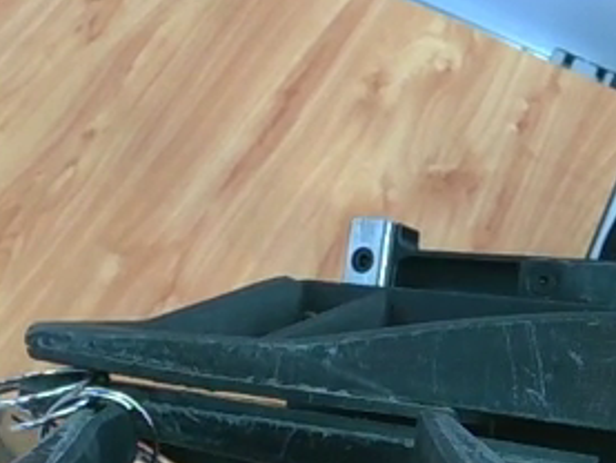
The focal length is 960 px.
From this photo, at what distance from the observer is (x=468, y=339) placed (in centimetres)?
16.1

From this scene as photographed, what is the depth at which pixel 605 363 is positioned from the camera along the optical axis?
16.0cm

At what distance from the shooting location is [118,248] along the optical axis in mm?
671

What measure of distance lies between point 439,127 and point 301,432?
0.633 metres

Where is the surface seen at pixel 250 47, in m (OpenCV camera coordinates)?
(-0.048, -0.146, 0.790)

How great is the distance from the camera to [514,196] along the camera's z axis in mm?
740

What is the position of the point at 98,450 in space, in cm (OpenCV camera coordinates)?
(-3.0, 3.1, 13.3)

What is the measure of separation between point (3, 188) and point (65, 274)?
87mm

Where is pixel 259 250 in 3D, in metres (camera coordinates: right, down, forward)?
(-0.036, 0.015, 0.685)

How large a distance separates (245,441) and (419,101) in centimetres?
65.0

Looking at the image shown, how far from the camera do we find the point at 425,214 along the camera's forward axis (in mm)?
720

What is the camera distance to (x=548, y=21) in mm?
886

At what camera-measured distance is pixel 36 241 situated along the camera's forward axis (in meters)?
0.665

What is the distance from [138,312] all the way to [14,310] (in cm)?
8.3

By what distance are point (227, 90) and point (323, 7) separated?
0.408 ft

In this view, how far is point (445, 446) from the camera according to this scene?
0.130m

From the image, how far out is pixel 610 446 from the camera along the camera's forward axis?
0.163 m

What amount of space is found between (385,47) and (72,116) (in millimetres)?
262
